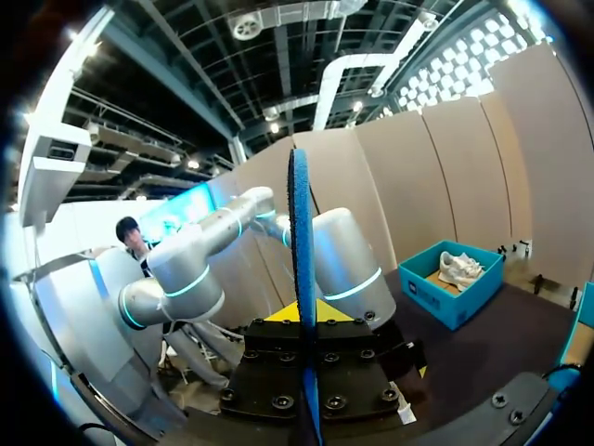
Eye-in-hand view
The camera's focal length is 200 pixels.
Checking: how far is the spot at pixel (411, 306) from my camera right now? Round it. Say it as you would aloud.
Sixty-seven centimetres.
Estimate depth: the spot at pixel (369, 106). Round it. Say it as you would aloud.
Five hundred twenty-five centimetres.
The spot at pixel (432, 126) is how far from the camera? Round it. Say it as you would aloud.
One hundred fifty-seven centimetres.
